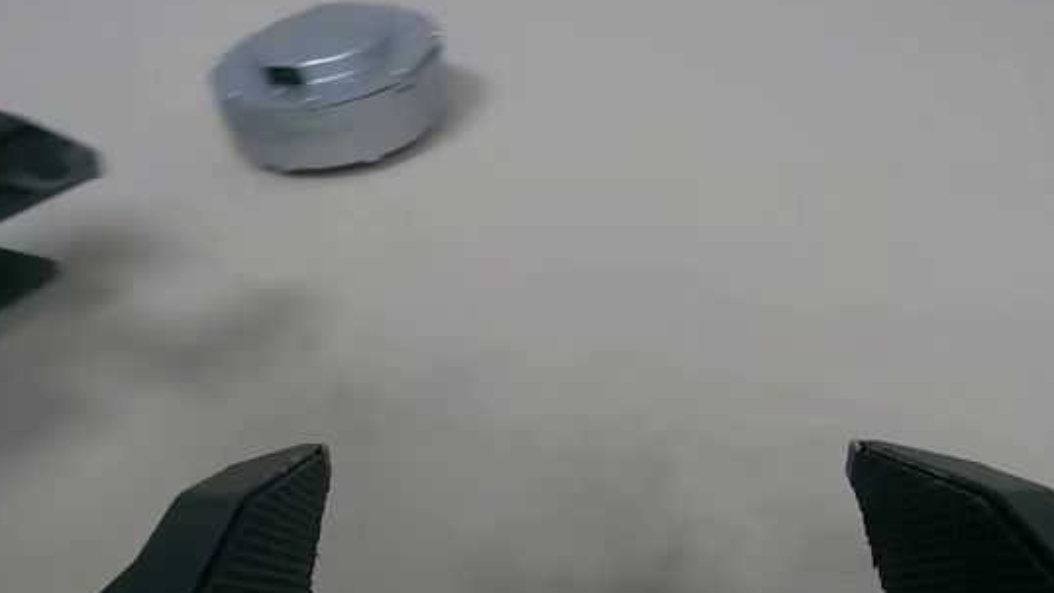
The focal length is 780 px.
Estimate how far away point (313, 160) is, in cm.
28.6
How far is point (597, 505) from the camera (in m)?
0.171
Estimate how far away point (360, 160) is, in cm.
28.8
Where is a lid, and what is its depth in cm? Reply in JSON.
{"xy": [330, 85], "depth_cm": 27.6}
